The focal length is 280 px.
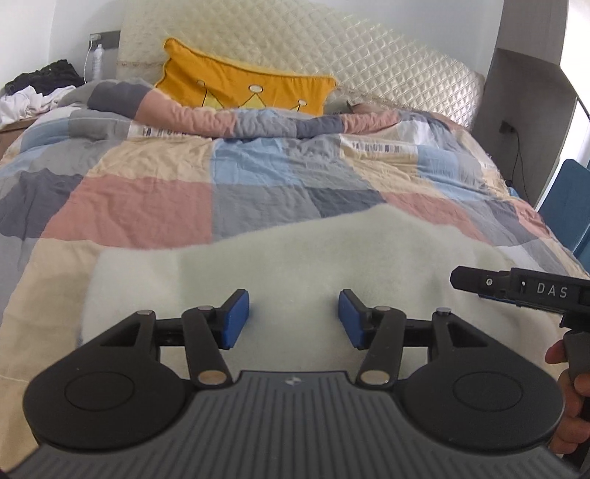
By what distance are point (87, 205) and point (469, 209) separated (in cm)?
83.7

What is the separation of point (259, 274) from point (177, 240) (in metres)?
0.18

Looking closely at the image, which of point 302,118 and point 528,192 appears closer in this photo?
point 302,118

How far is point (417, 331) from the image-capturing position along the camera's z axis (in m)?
0.10

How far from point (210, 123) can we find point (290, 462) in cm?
68.4

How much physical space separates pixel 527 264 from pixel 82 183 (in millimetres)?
940

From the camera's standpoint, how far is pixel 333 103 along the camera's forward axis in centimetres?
106.5

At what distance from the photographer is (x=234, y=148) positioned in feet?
1.97

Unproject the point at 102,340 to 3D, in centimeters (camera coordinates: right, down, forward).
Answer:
(-6.2, 3.3, 7.0)

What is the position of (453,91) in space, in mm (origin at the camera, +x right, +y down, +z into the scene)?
(839, -778, 1144)

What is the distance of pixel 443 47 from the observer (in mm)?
1075

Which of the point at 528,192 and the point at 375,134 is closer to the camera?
the point at 375,134

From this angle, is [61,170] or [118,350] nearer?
[118,350]

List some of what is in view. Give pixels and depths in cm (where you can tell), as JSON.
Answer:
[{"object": "fluffy cream garment", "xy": [295, 258]}, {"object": "patchwork quilt", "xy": [147, 206], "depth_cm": 37.4}, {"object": "yellow crown pillow", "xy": [243, 92], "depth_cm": 82.9}, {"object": "headboard", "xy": [369, 48], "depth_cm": 97.1}]

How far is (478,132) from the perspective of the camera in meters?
1.35

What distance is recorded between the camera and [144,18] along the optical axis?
72.5 centimetres

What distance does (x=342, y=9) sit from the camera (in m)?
0.86

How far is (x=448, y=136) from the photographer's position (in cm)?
95.0
